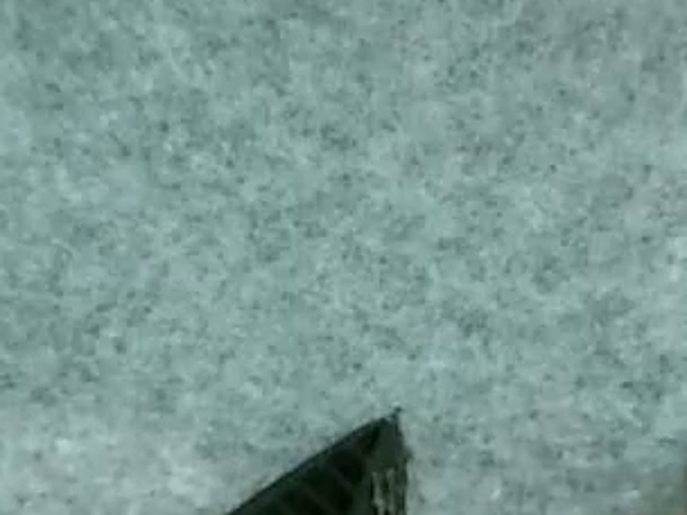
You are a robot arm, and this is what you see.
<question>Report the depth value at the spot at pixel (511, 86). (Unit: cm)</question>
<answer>12.3 centimetres</answer>
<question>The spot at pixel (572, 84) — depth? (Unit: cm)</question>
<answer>12.2 centimetres</answer>
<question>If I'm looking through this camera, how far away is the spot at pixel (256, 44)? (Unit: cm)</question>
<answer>12.4 centimetres</answer>
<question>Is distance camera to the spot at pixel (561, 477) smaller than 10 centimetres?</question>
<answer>no</answer>
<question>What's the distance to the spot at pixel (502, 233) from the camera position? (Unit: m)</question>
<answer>0.126 metres</answer>
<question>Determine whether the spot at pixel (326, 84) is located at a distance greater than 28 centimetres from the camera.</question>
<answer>no</answer>
